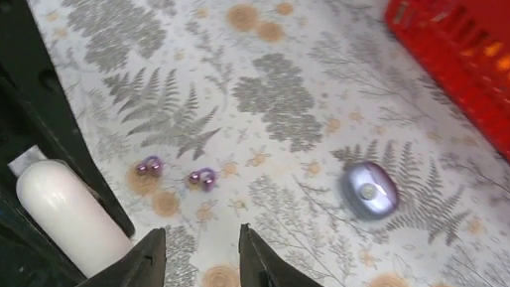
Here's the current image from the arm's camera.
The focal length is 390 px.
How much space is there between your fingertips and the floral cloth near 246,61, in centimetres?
Approx. 37.1 cm.

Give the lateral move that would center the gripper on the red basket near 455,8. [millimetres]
Right: 237 mm.

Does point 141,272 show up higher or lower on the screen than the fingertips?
Lower.

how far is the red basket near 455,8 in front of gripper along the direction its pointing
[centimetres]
Approx. 28.5 cm.

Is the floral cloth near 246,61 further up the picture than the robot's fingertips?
Yes.

